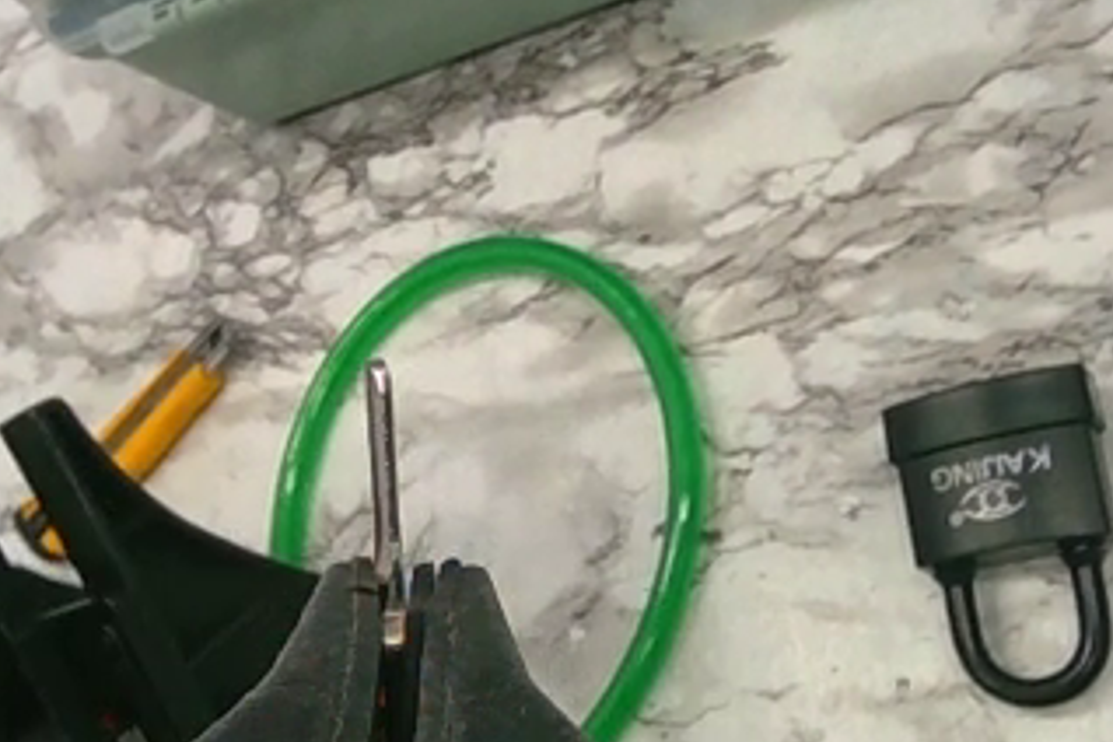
Which direction of camera yaw, right or left, would bring the black padlock closer to the middle of the image? right
If the black padlock were pushed directly away from the centre of the photo, which way would it move in the image, right or left? right
